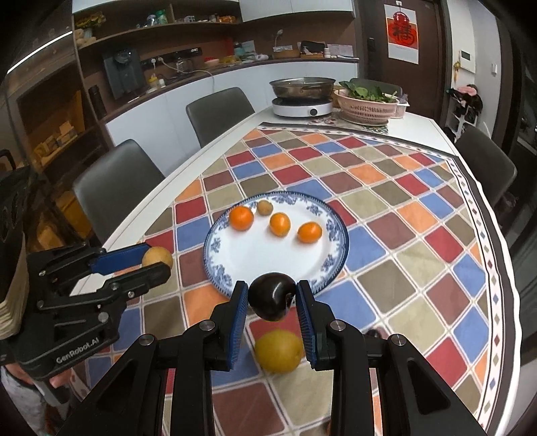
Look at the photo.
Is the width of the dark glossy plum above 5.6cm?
no
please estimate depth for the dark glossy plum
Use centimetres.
11.1cm
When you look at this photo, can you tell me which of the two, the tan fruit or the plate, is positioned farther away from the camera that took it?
the plate
